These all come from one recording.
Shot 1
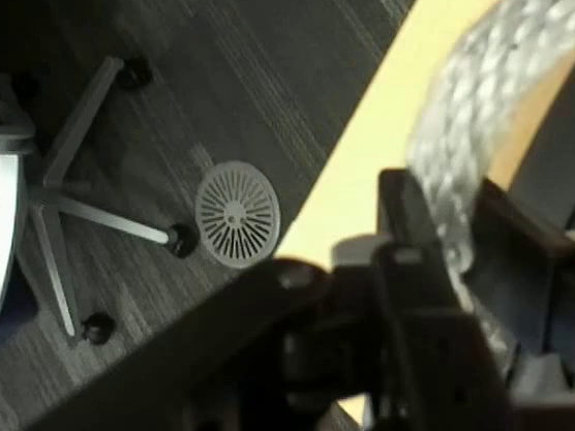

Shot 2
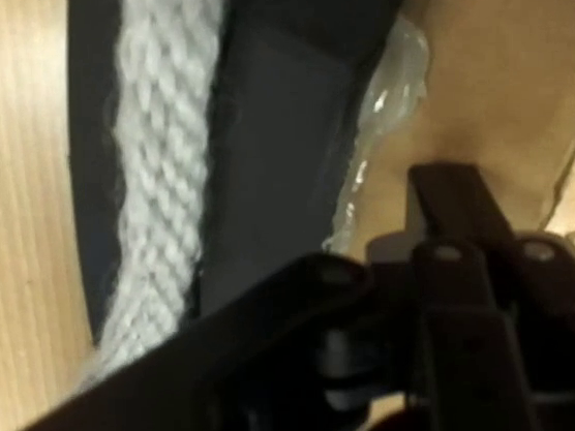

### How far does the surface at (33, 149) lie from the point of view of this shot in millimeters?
226

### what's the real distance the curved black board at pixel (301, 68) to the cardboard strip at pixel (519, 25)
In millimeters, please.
42

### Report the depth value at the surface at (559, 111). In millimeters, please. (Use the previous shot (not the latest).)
274

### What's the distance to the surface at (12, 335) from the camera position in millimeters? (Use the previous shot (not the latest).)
2170

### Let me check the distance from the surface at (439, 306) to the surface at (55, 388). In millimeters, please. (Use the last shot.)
227

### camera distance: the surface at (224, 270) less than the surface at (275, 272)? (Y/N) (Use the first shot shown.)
N

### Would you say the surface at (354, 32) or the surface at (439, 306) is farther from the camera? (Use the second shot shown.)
surface at (354, 32)

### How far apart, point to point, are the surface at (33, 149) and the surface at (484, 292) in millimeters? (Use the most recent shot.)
156

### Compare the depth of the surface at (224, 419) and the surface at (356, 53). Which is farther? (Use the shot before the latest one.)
surface at (356, 53)

